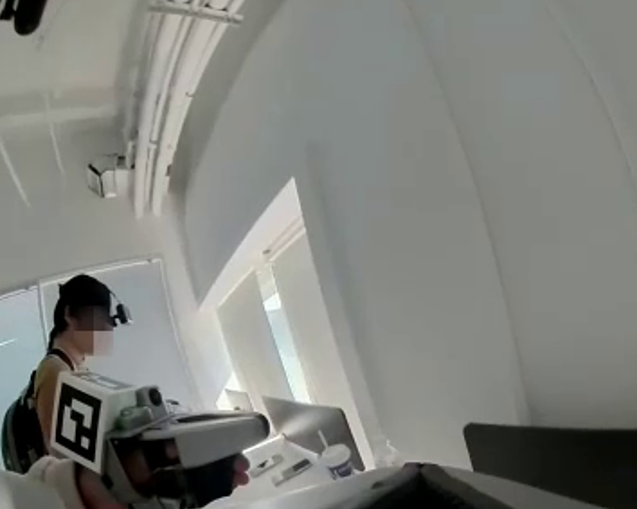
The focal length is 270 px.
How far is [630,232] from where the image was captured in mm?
249

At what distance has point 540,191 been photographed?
0.379 metres

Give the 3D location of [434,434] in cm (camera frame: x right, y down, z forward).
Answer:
(27.9, 46.7, 55.8)

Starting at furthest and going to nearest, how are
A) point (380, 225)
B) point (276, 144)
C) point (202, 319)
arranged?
1. point (202, 319)
2. point (276, 144)
3. point (380, 225)

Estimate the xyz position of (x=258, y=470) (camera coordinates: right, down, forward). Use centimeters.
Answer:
(-32.9, 87.7, 97.5)

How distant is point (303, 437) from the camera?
0.998 meters

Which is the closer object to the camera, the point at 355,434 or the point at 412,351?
the point at 412,351

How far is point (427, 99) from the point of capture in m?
0.578

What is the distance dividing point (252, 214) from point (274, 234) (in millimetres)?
150

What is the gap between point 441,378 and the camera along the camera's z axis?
1.786 feet

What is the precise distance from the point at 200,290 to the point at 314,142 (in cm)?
183.1

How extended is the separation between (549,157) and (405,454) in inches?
33.74

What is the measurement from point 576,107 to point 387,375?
2.494 feet

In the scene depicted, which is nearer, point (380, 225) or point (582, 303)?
point (582, 303)

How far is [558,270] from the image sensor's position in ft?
1.138

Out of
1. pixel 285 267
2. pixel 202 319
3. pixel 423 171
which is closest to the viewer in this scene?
pixel 423 171

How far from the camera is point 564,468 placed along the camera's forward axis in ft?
0.691

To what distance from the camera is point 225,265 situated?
1689 millimetres

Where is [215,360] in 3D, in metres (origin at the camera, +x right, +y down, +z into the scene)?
(-0.990, 0.906, 2.455)

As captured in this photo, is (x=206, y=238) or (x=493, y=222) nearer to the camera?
(x=493, y=222)

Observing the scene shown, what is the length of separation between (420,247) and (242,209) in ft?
3.523

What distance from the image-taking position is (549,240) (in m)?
0.364

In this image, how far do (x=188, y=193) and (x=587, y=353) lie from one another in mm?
2912
